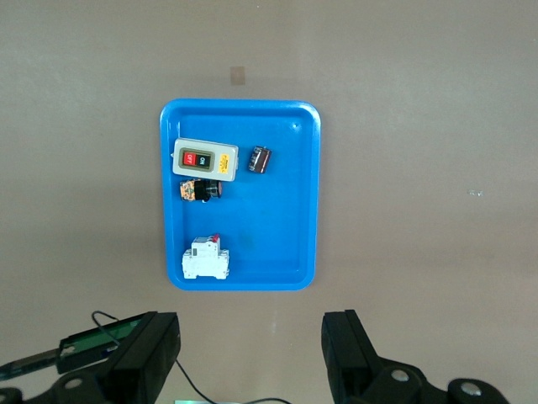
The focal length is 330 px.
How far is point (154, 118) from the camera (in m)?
0.553
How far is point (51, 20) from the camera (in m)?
0.517
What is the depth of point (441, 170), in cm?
58.7
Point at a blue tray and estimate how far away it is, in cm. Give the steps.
Location: (264, 216)
Edge pixels: (240, 100), (240, 289)
Size in the image = 289 - 100 = 189 px
True size ≈ 32.7 cm
Distance from the camera = focal length × true size / size in the image = 330 × 32.7 / 189 = 57.1 cm
